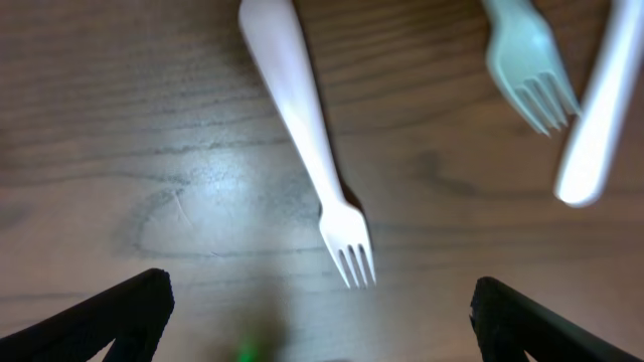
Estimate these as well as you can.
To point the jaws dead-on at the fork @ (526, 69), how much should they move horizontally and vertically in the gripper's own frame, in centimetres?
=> right 9.7 centimetres / up 5.5 centimetres
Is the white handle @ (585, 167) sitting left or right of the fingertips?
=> right
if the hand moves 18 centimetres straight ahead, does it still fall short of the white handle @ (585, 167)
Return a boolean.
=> false
